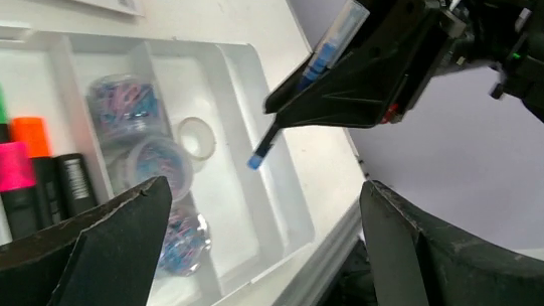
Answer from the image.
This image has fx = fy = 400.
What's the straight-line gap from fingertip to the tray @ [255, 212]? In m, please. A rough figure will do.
0.33 metres
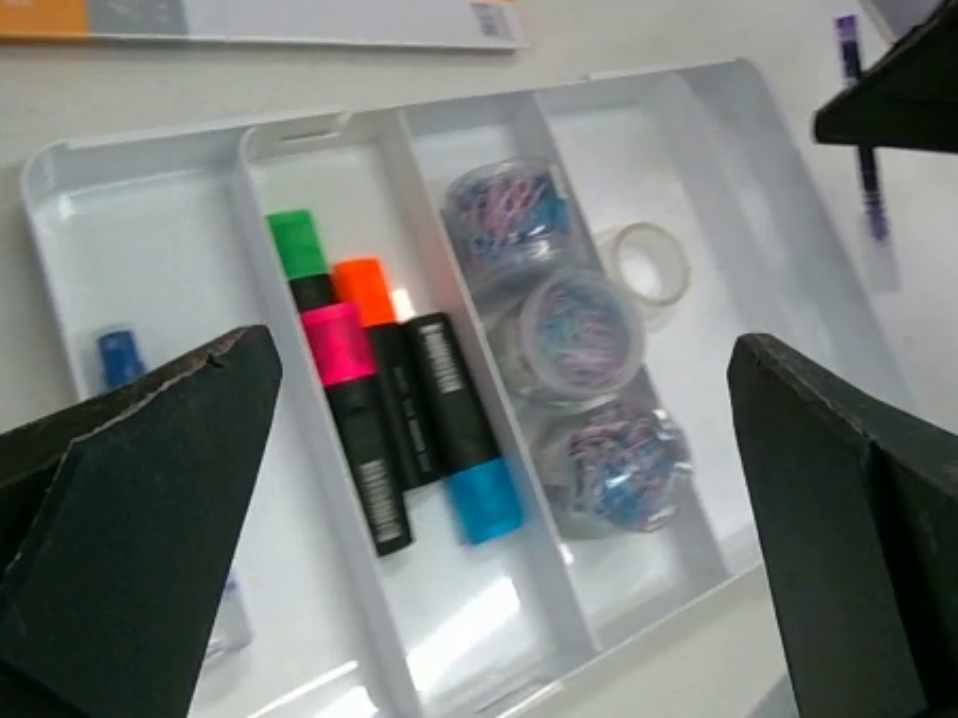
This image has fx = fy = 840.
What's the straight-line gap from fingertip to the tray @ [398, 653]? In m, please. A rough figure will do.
0.22 metres
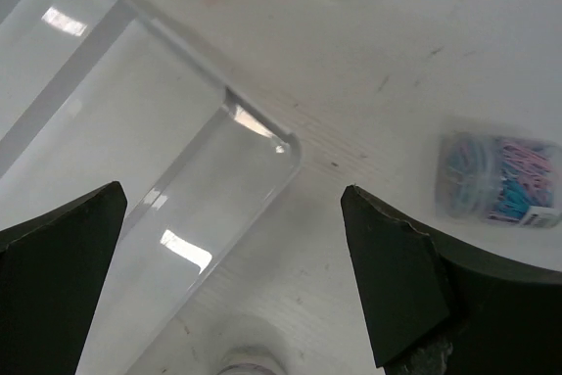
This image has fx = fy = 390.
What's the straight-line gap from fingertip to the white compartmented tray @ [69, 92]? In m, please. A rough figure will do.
0.20 metres
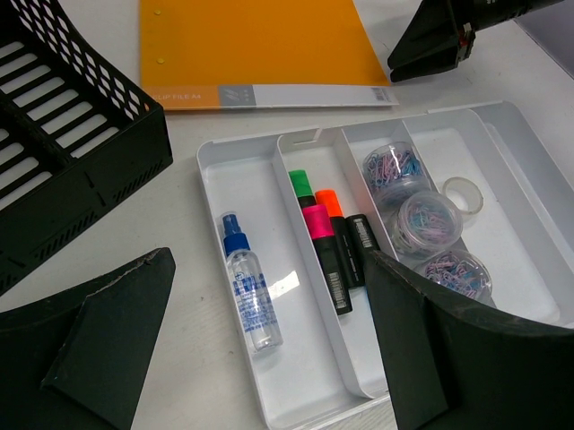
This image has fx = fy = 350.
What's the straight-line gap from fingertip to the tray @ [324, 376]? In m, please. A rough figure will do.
0.21 metres
